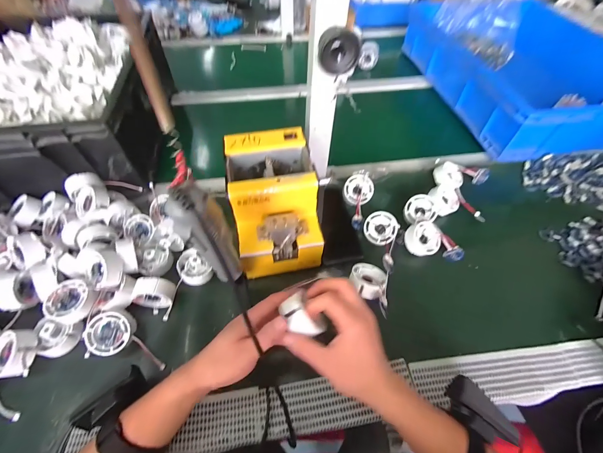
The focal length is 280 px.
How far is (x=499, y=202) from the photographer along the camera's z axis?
546 mm

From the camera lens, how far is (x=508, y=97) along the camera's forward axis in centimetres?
54.6

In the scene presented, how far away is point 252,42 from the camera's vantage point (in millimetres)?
955

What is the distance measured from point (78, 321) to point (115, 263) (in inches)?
3.51

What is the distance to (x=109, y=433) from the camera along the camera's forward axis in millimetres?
283

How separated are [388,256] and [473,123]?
0.461 metres

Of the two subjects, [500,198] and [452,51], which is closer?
[500,198]

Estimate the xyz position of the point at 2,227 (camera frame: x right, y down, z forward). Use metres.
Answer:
(-0.497, 0.002, 0.462)

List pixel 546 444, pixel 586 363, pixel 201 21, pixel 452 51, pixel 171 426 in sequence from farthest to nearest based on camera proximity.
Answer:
pixel 201 21, pixel 452 51, pixel 546 444, pixel 586 363, pixel 171 426

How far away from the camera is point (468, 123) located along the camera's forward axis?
67.3 centimetres

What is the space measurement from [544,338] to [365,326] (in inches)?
12.73

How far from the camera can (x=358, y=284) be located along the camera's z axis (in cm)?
41.0

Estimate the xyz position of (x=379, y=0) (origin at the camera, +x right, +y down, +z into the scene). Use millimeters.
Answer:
(273, -791, 972)

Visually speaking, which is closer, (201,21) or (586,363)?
(586,363)

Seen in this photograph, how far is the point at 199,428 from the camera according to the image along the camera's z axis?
336 mm

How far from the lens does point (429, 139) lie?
83.9 cm

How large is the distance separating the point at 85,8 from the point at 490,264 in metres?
1.494

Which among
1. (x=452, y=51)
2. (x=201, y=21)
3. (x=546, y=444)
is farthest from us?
(x=201, y=21)

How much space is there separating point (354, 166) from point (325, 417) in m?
0.453

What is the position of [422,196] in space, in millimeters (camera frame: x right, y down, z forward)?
(219, -55, 504)

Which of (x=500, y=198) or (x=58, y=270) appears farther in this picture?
(x=500, y=198)

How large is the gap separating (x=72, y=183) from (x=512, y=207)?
2.639 ft

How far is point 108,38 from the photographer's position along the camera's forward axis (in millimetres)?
573
